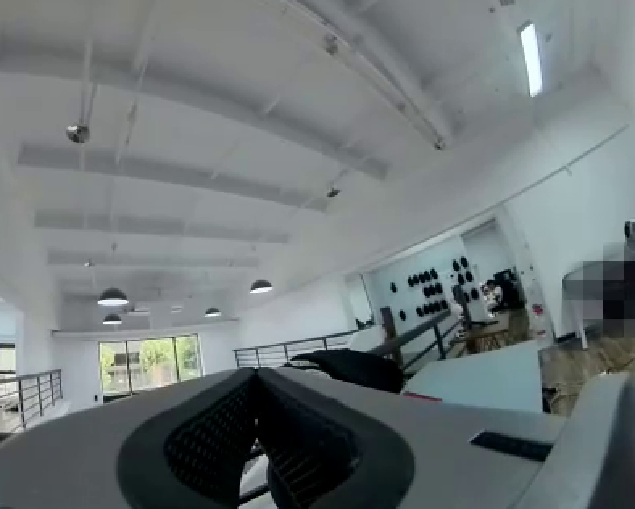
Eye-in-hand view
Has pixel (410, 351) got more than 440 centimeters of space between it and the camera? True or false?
True
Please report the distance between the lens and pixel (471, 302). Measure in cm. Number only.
525.6
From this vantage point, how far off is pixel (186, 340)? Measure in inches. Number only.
252.7
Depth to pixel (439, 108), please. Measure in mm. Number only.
3059
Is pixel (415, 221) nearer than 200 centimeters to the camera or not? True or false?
False
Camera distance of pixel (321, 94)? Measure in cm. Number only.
258.6
